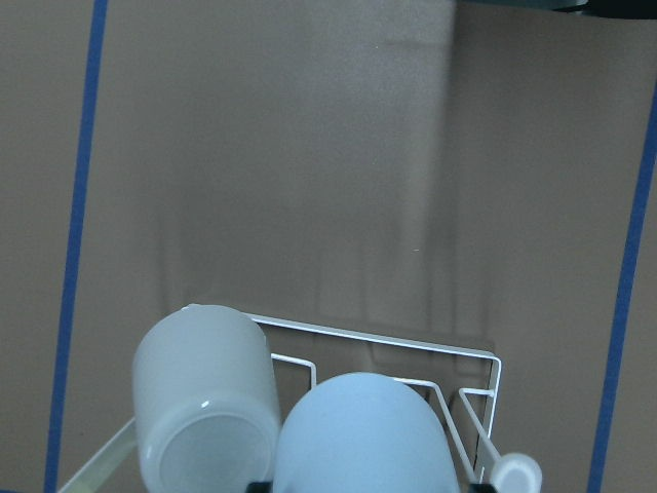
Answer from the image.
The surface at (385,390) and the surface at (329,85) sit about 9 inches from each other.
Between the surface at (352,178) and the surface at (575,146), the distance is 6 inches.
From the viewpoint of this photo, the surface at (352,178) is 13 inches away.
